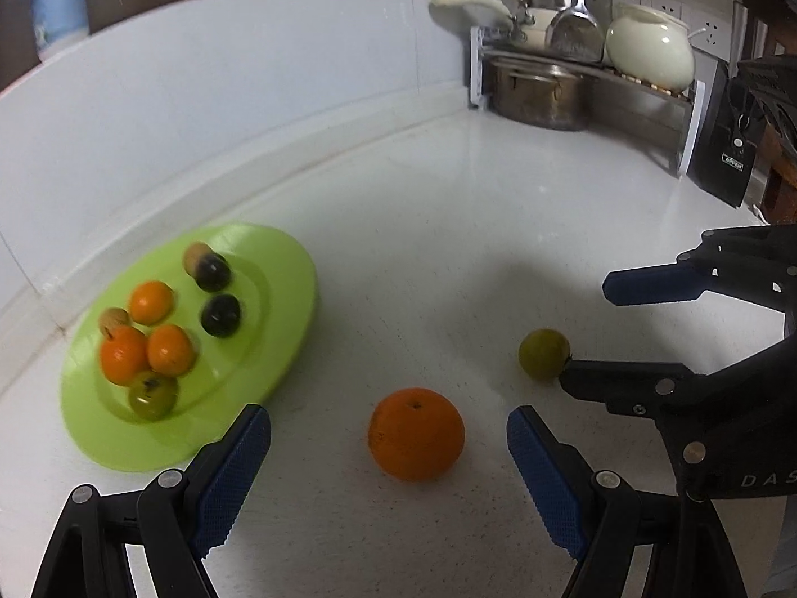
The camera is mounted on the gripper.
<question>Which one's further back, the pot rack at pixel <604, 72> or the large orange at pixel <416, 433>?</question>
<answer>It's the pot rack.</answer>
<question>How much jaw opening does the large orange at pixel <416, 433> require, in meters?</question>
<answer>Close to 0.040 m.</answer>
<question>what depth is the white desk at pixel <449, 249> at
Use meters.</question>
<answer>Maybe 0.257 m.</answer>
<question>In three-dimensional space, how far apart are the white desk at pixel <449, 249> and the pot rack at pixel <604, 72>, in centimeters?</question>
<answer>It's about 42.9 cm.</answer>
